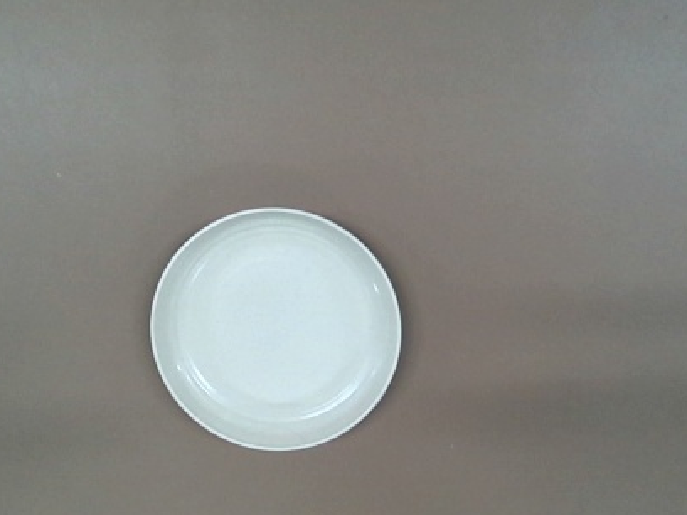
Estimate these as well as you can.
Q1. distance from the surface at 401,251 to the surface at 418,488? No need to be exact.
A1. 0.21 meters

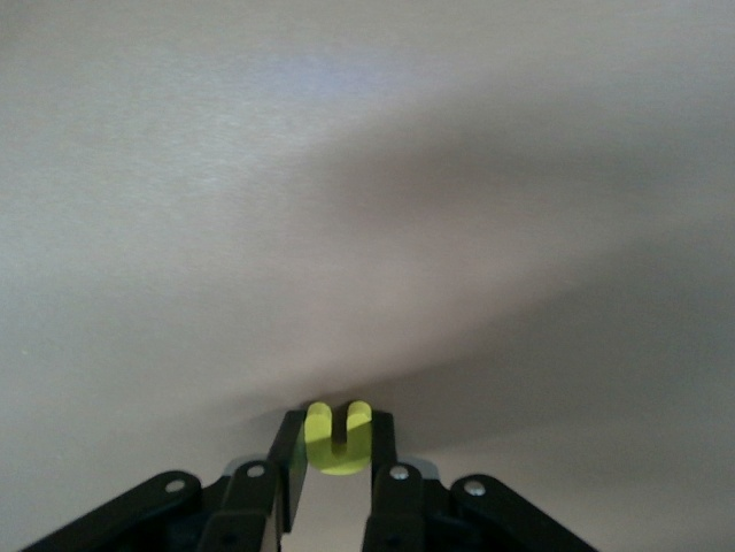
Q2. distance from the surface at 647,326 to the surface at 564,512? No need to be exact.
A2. 0.08 meters

